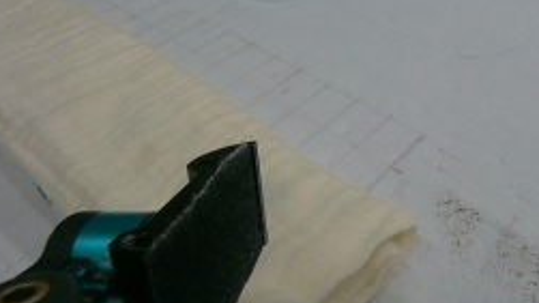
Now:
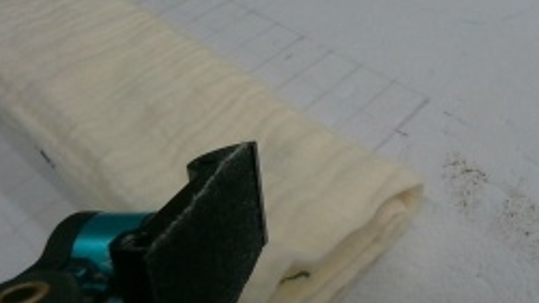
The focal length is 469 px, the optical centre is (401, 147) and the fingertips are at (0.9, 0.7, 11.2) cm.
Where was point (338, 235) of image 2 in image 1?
[332, 280]
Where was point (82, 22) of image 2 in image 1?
[83, 56]
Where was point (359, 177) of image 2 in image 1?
[353, 220]
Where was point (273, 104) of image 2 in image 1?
[269, 143]
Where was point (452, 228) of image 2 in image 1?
[444, 269]
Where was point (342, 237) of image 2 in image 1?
[336, 282]
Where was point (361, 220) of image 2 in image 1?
[356, 264]
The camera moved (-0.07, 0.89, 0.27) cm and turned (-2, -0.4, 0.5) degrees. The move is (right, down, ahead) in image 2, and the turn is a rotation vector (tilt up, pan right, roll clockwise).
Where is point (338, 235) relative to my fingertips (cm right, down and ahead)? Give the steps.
Same point in image 1: (332, 280)
Lens distortion: small
Without the rotation = (332, 280) rotated by (2, 0.4, -0.5) degrees = (337, 263)
Parallax in y = 263 - 235 = 28 px
Pixels from centre = 263 - 147 = 116 px
Depth = (focal length * move down - pixels from centre * move ahead) / parallax = (469 * 0.89 - 116 * 0.27) / 28 = (417.41 - 31.32) / 28 = 386.09 / 28 = 13.8 cm
Right of the camera = (x - centre x) * depth / focal length = (338 - 401) * 13.8 / 469 = -1.9 cm
Down from the camera = (y - centre y) * depth / focal length = (235 - 147) * 13.8 / 469 = 2.6 cm
Offset = (right, down, depth) - fingertips = (-1.9, 2.6, 13.8) - (0.9, 0.7, 11.2) = (-2.8, 1.9, 2.6) cm
Would the fingertips close on that exact spot? no
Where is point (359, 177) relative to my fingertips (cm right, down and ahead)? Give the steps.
Same point in image 1: (353, 220)
Lens distortion: small
Without the rotation = (353, 220) rotated by (2, 0.4, -0.5) degrees = (357, 204)
Parallax in y = 204 - 177 = 27 px
Pixels from centre = 204 - 147 = 57 px
Depth = (focal length * move down - pixels from centre * move ahead) / parallax = (469 * 0.89 - 57 * 0.27) / 27 = (417.41 - 15.39) / 27 = 402.02 / 27 = 14.9 cm
Right of the camera = (x - centre x) * depth / focal length = (359 - 401) * 14.9 / 469 = -1.3 cm
Down from the camera = (y - centre y) * depth / focal length = (177 - 147) * 14.9 / 469 = 1.0 cm
Offset = (right, down, depth) - fingertips = (-1.3, 1.0, 14.9) - (0.9, 0.7, 11.2) = (-2.2, 0.3, 3.7) cm
Would the fingertips close on that exact spot? no
